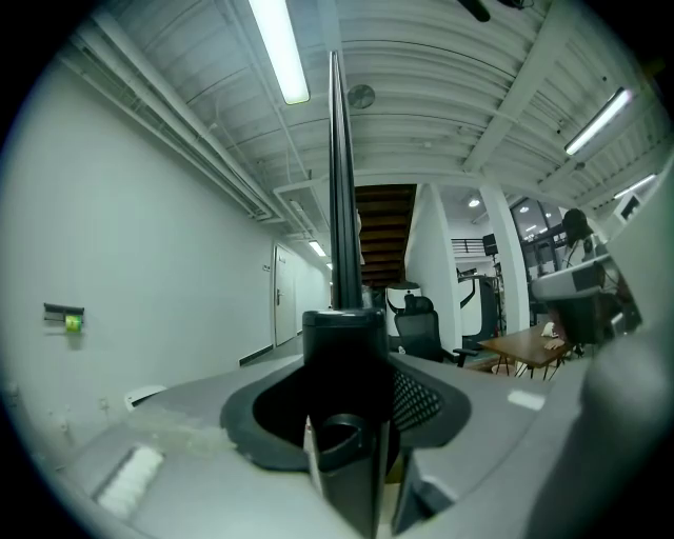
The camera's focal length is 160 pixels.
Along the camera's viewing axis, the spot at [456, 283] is 5 feet out.
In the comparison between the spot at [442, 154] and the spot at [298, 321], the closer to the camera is the spot at [442, 154].
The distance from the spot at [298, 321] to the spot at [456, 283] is 11 feet.
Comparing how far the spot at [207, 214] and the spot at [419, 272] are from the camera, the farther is the spot at [419, 272].
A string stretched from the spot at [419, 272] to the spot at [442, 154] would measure 6 feet.
